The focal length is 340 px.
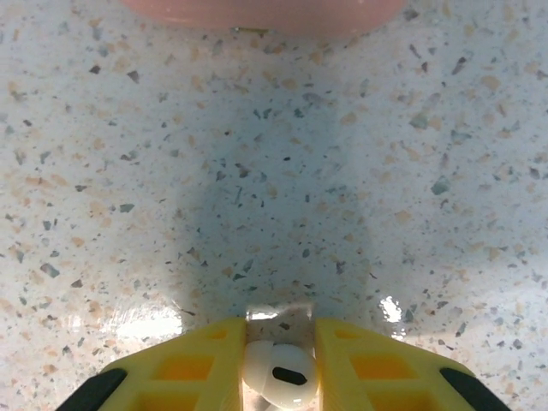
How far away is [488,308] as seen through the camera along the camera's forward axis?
0.303 ft

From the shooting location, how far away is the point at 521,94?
7.6cm

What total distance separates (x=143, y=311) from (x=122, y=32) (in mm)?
69

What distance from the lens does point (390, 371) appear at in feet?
0.23

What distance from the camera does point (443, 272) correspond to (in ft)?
0.29

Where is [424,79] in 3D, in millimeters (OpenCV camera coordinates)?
(34, -29, 75)

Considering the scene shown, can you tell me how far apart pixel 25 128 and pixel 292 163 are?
0.06 meters

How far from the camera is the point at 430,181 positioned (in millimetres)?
82

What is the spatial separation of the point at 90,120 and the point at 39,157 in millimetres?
16

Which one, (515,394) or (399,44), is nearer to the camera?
(399,44)

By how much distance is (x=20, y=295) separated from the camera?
90 millimetres

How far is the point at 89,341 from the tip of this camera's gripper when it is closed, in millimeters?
54

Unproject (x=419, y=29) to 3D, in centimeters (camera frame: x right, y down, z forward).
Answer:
(3.1, -3.9, 7.2)

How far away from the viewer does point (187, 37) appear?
7.2 centimetres

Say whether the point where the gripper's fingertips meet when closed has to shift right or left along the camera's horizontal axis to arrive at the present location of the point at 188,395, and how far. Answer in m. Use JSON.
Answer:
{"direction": "left", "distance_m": 0.016}

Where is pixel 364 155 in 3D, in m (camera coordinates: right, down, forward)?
(0.021, -0.013, 0.080)

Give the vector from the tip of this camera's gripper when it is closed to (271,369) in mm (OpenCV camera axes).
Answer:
(-2, 5, -10)

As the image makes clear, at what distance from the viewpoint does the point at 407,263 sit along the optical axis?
8.8 centimetres

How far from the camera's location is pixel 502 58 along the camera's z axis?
0.07 metres

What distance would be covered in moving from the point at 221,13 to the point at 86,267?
2.77 inches

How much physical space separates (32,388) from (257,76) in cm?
11.0

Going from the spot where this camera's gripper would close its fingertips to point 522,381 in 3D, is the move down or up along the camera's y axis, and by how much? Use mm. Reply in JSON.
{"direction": "down", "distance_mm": 17}

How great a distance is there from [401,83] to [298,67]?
2.4 cm

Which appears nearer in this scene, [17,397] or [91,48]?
[91,48]
